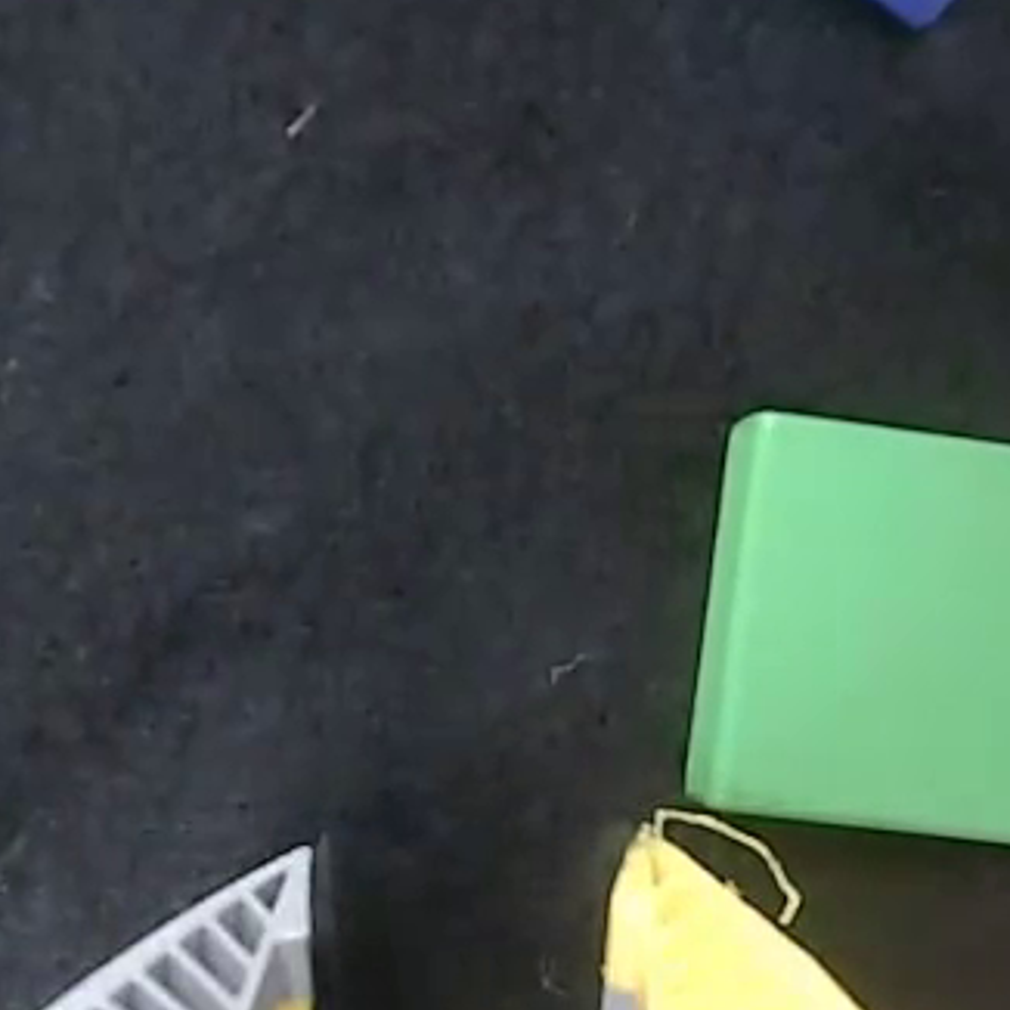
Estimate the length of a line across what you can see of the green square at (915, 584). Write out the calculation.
Physical span: about 3.4 cm
Edge pixels: (883, 825), (936, 436)
Apparent span = sqrt((936 - 883)^2 + (825 - 436)^2) = 393 px
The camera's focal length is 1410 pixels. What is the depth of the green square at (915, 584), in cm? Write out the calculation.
Distance from the camera = focal length * physical span / apparent span = 1410 * 3.4 / 393 = 12.2 cm
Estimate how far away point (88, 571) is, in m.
0.127
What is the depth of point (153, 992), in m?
0.107
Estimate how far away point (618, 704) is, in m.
0.130
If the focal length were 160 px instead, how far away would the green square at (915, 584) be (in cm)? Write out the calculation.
Distance from the camera = focal length * physical span / apparent span = 160 * 3.4 / 393 = 1.4 cm
